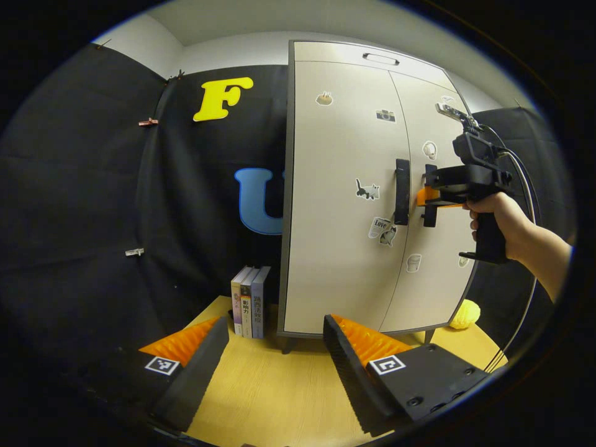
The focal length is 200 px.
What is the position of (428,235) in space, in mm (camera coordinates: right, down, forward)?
(298, 30, 382)

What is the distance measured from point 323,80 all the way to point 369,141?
0.212 meters

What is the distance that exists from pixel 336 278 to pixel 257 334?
1.277 feet

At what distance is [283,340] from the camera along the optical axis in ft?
1.851

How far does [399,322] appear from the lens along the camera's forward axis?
420mm

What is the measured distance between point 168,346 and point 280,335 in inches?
18.26

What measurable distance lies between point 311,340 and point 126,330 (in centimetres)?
83.8

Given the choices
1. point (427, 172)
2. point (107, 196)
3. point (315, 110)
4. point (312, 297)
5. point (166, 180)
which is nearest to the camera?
point (427, 172)

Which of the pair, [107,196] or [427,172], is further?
[107,196]

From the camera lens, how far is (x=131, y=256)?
637 millimetres

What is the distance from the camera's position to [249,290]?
21.04 inches

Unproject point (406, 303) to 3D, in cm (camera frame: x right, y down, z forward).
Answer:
(27.9, 22.3, 40.9)

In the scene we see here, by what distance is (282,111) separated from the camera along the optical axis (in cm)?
74.8

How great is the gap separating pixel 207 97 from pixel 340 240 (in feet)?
3.143

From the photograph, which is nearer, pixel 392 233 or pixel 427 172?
pixel 427 172

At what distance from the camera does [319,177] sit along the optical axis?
389 millimetres

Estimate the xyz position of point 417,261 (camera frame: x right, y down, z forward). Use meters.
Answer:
(0.279, 0.096, 0.393)

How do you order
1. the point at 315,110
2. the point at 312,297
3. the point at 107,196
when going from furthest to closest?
the point at 107,196 > the point at 312,297 > the point at 315,110

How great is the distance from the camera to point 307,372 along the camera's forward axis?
1.388 ft

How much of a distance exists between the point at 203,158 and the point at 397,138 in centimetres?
75.8

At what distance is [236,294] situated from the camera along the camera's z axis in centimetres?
54.0

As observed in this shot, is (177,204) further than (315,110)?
Yes

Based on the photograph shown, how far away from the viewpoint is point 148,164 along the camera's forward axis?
0.679m
